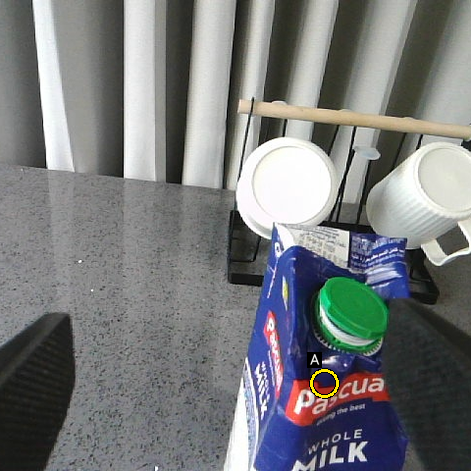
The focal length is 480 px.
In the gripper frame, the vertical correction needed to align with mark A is 6 centimetres down.
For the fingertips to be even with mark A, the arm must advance 6 centimetres.
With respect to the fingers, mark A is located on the right.
